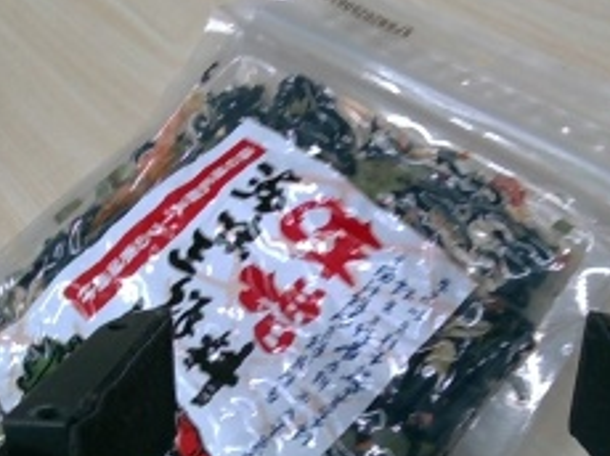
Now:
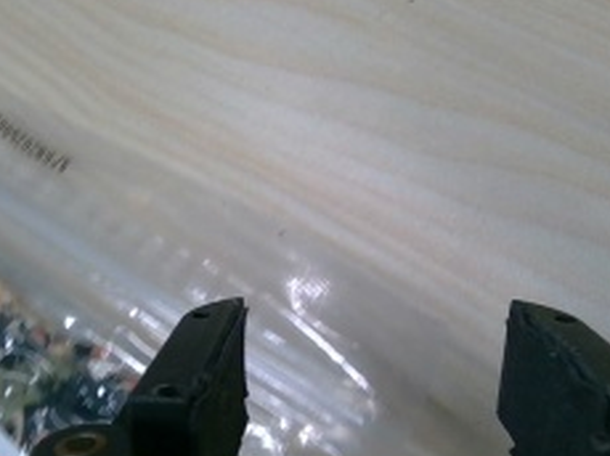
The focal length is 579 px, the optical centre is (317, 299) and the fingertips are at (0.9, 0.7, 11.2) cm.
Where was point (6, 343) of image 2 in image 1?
[372, 145]
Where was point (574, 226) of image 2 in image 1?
out of view
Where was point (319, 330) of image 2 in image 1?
out of view
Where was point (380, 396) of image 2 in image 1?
out of view
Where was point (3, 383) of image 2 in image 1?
[374, 171]
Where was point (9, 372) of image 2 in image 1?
[378, 165]
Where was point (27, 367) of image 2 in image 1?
[394, 163]
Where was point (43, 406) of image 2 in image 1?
[410, 192]
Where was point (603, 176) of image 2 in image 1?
out of view
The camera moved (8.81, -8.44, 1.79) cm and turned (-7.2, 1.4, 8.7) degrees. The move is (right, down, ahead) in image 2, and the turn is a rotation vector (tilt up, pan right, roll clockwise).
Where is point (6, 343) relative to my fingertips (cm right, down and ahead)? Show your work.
Same point in image 1: (372, 145)
Lens distortion: small
Without the rotation = (372, 145) rotated by (7.2, -1.4, -8.7) degrees = (329, 59)
Disparity in x = 329 - 6 = 323 px
Pixels from centre = 329 - 317 = 12 px
Depth = (focal length × move right - pixels from centre × move ahead) / disparity = (579 × 8.81 - 12 × 1.79) / 323 = (5100.99 - 21.48) / 323 = 5079.51 / 323 = 15.7 cm
Right of the camera = (x - centre x) × depth / focal length = (6 - 317) × 15.7 / 579 = -8.4 cm
Down from the camera = (y - centre y) × depth / focal length = (343 - 299) × 15.7 / 579 = 1.2 cm
From the fingertips = (right, down, depth) - fingertips = (-8.4, 1.2, 15.7) - (0.9, 0.7, 11.2) = (-9.3, 0.5, 4.5) cm
Between the fingers? no
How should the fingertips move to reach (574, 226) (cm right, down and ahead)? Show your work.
Same point in image 1: out of view, so can't triangulate
Depth ≈ 13.7 cm
Right of the camera = (x - centre x) × depth / focal length = (574 - 317) × 13.7 / 579 = 6.1 cm
Down from the camera = (y - centre y) × depth / focal length = (226 - 299) × 13.7 / 579 = -1.7 cm
From the fingertips = (right, down, depth) - fingertips = (6.1, -1.7, 13.7) - (0.9, 0.7, 11.2) = (5.2, -2.4, 2.5) cm
Between the fingers? no
